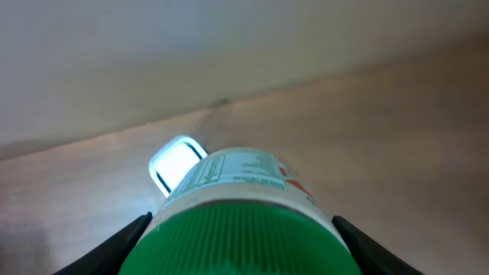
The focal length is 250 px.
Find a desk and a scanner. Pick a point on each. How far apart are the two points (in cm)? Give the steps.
Desk: at (367, 130), depth ≈ 38.5 cm
Scanner: at (177, 162), depth ≈ 37.4 cm
Offset across the image ≈ 29.7 cm
Depth offset = 38.5 − 37.4 = 1.1 cm
Total distance = √(offset across the image² + depth offset²) = √(29.7² + 1.1²) = 29.7 cm
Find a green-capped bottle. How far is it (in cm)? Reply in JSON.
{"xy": [238, 174], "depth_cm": 8.0}
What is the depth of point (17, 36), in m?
0.328
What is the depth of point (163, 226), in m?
0.066
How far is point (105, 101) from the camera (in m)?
0.467
